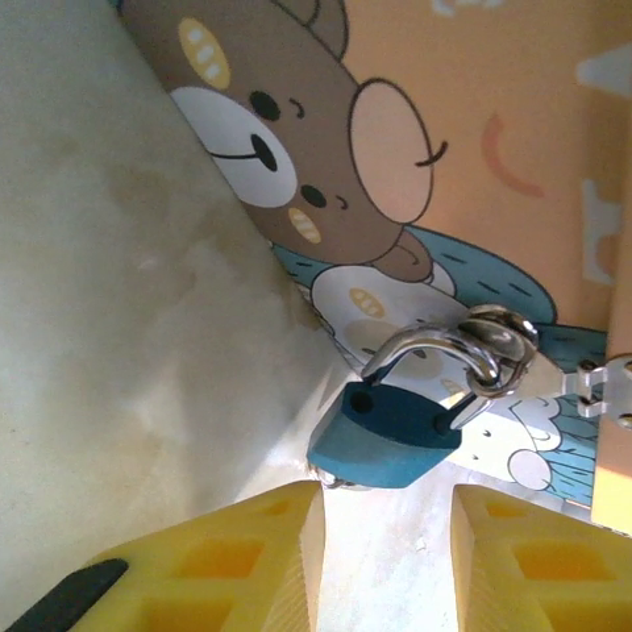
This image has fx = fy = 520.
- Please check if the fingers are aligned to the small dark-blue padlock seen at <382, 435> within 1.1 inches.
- yes
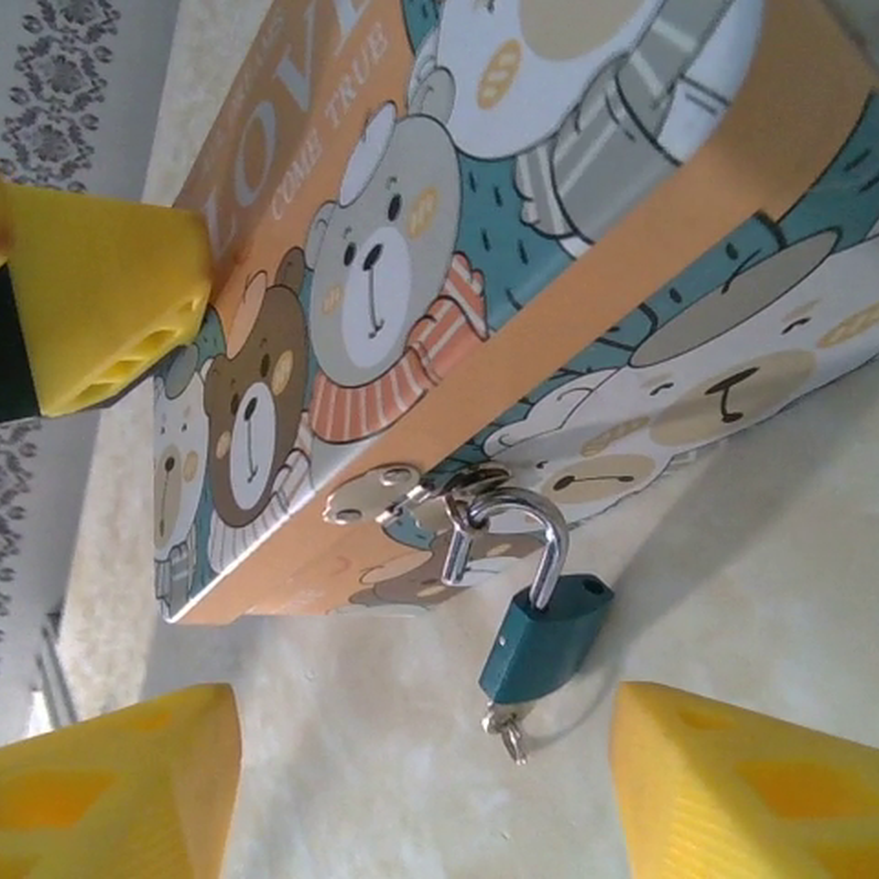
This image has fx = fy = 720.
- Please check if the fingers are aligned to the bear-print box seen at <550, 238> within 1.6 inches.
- no
